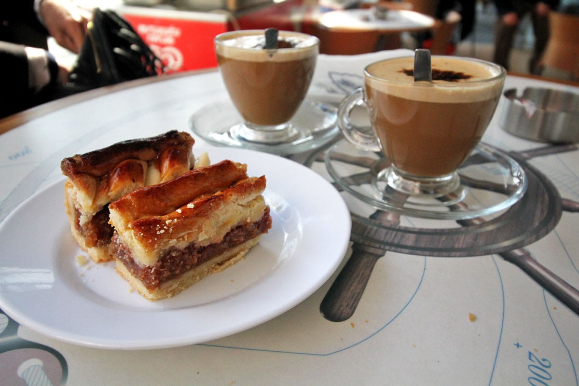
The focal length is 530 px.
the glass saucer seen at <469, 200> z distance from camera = 35.0 centimeters
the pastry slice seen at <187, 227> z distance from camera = 28.1 centimeters
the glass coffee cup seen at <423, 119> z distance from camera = 33.2 centimeters
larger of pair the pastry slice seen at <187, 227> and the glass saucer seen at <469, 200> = the glass saucer
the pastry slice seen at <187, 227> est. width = 5.5 centimeters
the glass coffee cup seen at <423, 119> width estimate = 9.9 centimeters
